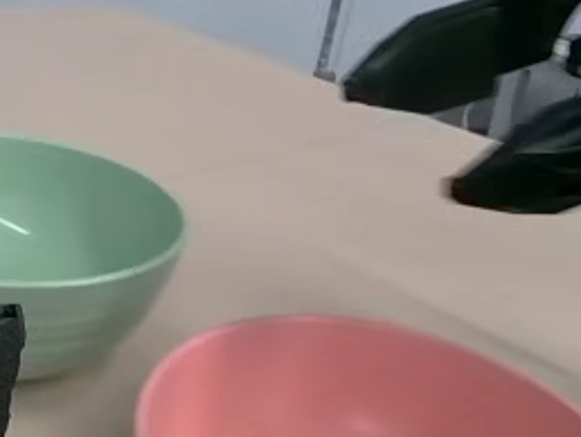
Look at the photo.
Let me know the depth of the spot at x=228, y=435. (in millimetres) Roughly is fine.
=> Around 262 millimetres.
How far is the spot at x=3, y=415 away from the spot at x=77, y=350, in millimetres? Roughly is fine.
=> Around 200 millimetres.
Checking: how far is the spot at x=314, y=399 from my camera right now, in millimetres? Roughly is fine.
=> Around 282 millimetres.
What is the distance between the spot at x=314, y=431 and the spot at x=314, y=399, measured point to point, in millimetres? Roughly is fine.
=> Around 10 millimetres.
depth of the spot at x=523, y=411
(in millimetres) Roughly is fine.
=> Around 264 millimetres.
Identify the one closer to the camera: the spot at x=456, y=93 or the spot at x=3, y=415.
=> The spot at x=3, y=415.
